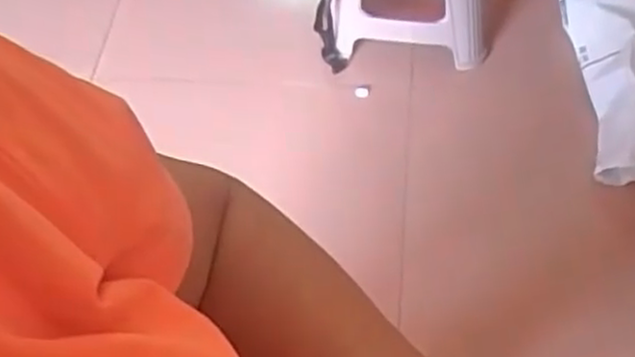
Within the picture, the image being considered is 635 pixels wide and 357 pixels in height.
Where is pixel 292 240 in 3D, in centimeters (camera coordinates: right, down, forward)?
(-1.0, 3.1, 36.5)

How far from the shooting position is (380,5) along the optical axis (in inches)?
49.71

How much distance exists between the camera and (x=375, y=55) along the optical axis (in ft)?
4.422

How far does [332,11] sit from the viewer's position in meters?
1.301

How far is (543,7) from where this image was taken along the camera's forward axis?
4.373ft

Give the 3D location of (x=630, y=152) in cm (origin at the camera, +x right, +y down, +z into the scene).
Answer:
(53.4, -4.6, 113.2)

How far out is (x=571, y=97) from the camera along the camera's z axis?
1268 mm

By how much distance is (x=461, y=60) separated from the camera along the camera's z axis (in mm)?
1329

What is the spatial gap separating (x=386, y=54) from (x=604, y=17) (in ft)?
1.355

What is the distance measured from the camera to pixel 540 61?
4.292 feet

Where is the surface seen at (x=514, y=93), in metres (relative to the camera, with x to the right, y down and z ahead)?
(0.381, -0.164, 1.315)

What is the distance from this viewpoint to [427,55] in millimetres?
1329

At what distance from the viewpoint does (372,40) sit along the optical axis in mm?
1332
